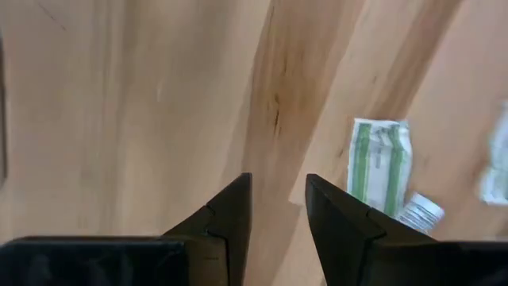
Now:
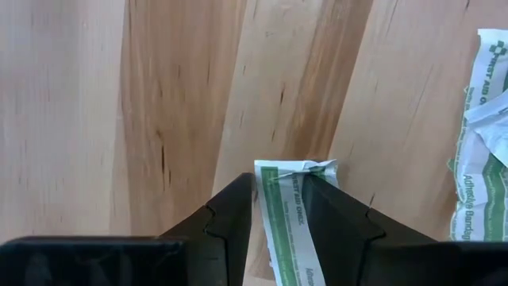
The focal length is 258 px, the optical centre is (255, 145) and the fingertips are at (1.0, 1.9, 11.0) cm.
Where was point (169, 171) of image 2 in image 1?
[280, 127]
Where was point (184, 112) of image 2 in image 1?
[299, 87]
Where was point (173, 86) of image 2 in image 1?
[295, 66]
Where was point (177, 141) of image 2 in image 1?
[290, 107]
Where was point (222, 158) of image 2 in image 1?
[321, 120]
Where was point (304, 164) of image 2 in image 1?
[387, 122]
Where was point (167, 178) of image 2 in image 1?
[277, 132]
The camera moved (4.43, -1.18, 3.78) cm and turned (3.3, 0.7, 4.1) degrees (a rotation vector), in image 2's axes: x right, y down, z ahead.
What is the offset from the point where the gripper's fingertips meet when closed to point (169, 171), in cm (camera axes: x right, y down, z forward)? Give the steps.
Match in image 1: (280, 127)
Lens distortion: small
Without the rotation = (280, 127) rotated by (-3.3, -0.7, -4.1) degrees = (276, 140)
Disparity in x = 276 - 169 = 107 px
Pixels from centre = 276 - 255 = 21 px
Depth = (focal length * move right - pixels from centre * move ahead) / disparity = (258 * 4.43 - 21 * 3.78) / 107 = (1142.94 - 79.38) / 107 = 1063.56 / 107 = 9.9 cm
Right of the camera = (x - centre x) * depth / focal length = (169 - 255) * 9.9 / 258 = -3.3 cm
Down from the camera = (y - centre y) * depth / focal length = (171 - 145) * 9.9 / 258 = 1.0 cm
Offset = (right, down, depth) - fingertips = (-3.3, 1.0, 9.9) - (1.0, 1.9, 11.0) = (-4.3, -0.9, -1.1) cm
Is that point where the fingertips would close? maybe
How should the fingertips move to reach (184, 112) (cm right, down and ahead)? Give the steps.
Match in image 1: (299, 87)
Lens distortion: small
Without the rotation = (299, 87) rotated by (-3.3, -0.7, -4.1) degrees = (292, 100)
Disparity in x = 292 - 184 = 108 px
Pixels from centre = 292 - 255 = 37 px
Depth = (focal length * move right - pixels from centre * move ahead) / disparity = (258 * 4.43 - 37 * 3.78) / 108 = (1142.94 - 139.86) / 108 = 1003.08 / 108 = 9.3 cm
Right of the camera = (x - centre x) * depth / focal length = (184 - 255) * 9.3 / 258 = -2.6 cm
Down from the camera = (y - centre y) * depth / focal length = (112 - 145) * 9.3 / 258 = -1.2 cm
Offset = (right, down, depth) - fingertips = (-2.6, -1.2, 9.3) - (1.0, 1.9, 11.0) = (-3.6, -3.1, -1.7) cm
Is that point where the fingertips would close? no
